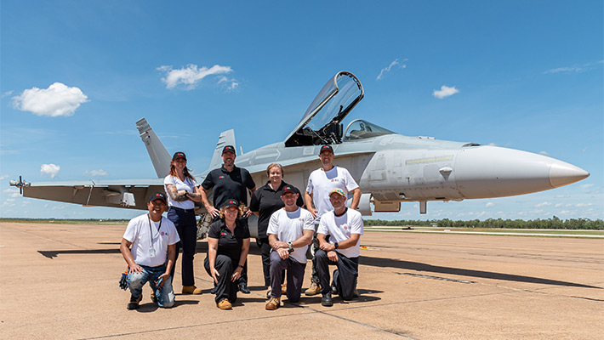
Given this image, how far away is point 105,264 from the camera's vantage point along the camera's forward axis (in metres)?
8.35

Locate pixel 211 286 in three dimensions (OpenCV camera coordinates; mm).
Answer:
(-1254, 1619, 5848)

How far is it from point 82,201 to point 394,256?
9524 mm

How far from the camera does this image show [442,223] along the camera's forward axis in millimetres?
64688

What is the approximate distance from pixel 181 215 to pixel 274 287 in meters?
1.87

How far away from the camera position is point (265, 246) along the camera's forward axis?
17.6ft

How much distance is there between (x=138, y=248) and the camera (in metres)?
4.63

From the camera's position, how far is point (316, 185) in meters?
5.77

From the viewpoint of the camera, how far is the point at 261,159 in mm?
11078

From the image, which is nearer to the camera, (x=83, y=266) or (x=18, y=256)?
(x=83, y=266)

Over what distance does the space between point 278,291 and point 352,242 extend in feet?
3.35

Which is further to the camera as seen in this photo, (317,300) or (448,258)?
(448,258)

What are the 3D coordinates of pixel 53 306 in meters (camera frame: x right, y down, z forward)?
(-2.61, 1.43, 4.44)

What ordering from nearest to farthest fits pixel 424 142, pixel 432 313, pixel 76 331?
pixel 76 331, pixel 432 313, pixel 424 142

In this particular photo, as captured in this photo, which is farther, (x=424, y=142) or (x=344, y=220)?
(x=424, y=142)

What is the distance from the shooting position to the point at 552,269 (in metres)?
8.17

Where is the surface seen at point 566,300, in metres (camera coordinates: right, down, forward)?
(3.03, 1.50, 4.85)

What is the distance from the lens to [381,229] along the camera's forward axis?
141ft

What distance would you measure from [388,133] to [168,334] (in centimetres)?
653

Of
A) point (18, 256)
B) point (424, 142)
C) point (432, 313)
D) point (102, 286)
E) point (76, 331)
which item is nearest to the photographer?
point (76, 331)

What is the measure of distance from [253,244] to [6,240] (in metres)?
11.0

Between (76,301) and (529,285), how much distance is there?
5922 millimetres

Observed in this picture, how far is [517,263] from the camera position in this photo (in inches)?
366
